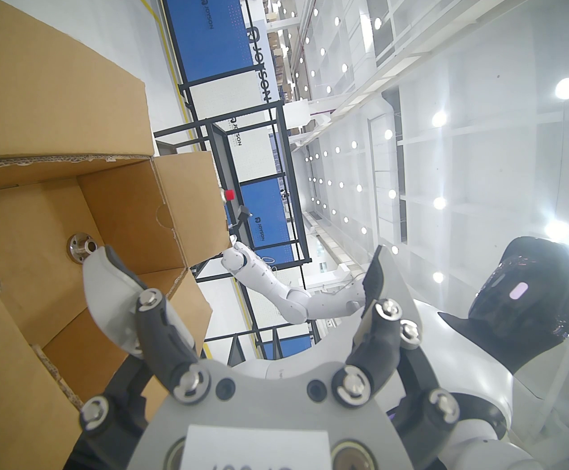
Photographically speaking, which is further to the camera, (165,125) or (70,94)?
(165,125)

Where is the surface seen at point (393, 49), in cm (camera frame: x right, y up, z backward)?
(239.7, 407.9, -462.1)

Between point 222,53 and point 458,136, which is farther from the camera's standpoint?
point 458,136

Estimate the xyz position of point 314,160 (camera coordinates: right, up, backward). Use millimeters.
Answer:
(1040, 2572, -7488)

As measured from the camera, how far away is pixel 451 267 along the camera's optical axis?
487.4 cm

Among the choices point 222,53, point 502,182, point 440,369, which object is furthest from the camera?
point 502,182

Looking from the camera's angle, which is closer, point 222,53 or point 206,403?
point 206,403

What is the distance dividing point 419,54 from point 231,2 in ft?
13.314

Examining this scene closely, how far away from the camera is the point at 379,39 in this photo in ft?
15.583

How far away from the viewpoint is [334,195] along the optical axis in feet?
25.127

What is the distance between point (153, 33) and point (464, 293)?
6834mm

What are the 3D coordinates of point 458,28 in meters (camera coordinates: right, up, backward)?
(3.129, 3.697, -3.595)

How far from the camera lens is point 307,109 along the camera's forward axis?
19.931 ft

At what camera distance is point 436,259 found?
17.019ft

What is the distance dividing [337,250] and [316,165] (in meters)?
3.024

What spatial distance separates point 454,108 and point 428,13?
1776mm

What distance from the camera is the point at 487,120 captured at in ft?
12.424

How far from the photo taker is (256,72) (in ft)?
8.823

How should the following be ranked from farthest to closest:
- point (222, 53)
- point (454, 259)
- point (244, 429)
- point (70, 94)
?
point (454, 259), point (222, 53), point (70, 94), point (244, 429)

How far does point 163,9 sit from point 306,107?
4.376 m

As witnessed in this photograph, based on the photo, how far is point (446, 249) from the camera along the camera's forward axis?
494.5cm

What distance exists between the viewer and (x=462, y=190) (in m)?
4.440

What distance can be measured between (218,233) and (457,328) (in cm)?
53.8
